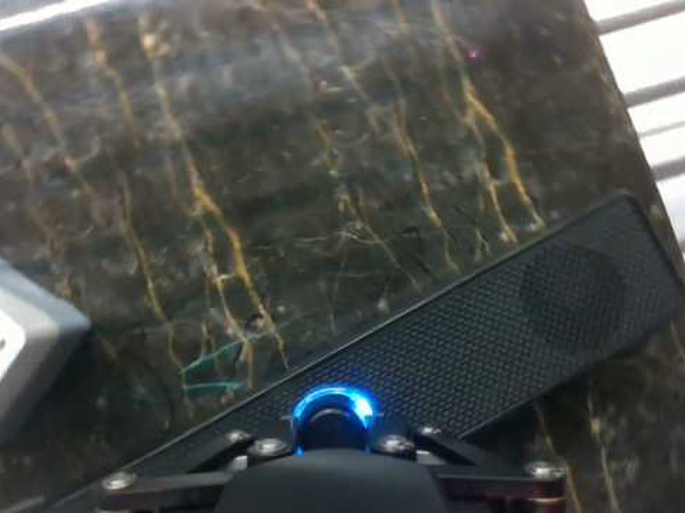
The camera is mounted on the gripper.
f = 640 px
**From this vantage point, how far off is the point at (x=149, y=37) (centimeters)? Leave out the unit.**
32.0

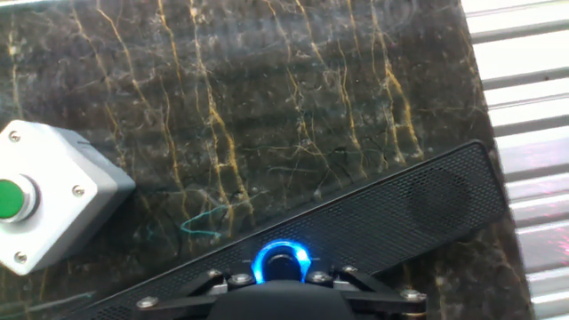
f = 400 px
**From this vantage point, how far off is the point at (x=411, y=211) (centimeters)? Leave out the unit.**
26.5

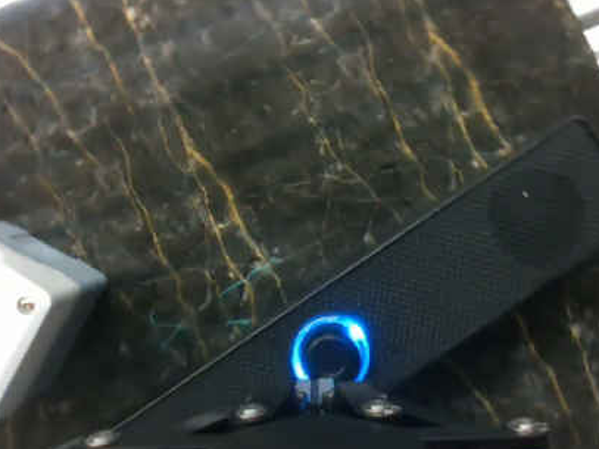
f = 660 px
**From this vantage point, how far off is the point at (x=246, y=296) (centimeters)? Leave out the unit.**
35.9

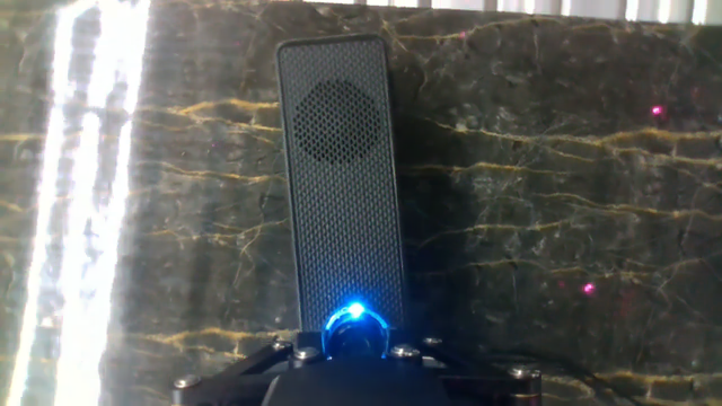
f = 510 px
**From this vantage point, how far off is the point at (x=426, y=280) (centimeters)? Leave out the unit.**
31.2

